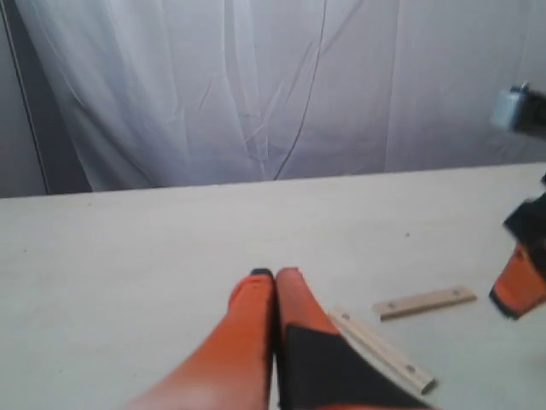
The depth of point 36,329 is 41 cm.
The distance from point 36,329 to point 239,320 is 41 cm.
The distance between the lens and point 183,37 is 75 cm.
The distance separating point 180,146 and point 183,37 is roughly 21 cm.
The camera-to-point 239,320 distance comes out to 9 cm.
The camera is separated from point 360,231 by 57 cm.
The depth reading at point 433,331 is 41 cm.
